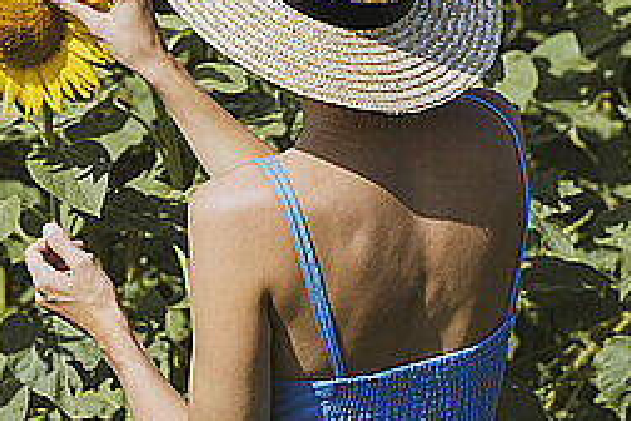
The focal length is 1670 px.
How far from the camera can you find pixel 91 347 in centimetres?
267

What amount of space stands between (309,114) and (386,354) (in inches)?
12.0

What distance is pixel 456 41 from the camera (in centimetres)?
201

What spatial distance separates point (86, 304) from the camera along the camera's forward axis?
202 centimetres

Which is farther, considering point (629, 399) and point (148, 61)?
point (629, 399)

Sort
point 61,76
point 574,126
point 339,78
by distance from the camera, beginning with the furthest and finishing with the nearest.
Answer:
point 574,126 > point 61,76 > point 339,78

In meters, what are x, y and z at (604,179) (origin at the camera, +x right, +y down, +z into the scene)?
(0.56, -0.06, 3.32)

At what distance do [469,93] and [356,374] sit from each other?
0.40m

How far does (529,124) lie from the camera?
11.3 ft

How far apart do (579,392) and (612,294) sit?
0.33 meters

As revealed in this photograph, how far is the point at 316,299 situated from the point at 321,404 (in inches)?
6.4

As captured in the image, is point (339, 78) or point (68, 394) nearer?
point (339, 78)

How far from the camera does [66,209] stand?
272 centimetres

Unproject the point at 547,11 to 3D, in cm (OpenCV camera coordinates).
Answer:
(52, -45, 378)

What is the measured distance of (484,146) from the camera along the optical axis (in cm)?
206

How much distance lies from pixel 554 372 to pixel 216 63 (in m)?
1.04

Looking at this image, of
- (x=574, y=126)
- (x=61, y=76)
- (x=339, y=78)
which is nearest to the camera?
(x=339, y=78)

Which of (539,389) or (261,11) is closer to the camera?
(261,11)

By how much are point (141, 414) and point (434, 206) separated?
42 cm

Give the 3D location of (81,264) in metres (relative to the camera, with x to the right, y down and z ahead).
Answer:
(-0.29, 0.07, 2.04)

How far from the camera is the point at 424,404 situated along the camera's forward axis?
6.80 feet

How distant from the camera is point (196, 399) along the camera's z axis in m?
1.91

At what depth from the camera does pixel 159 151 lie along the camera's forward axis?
2.86m
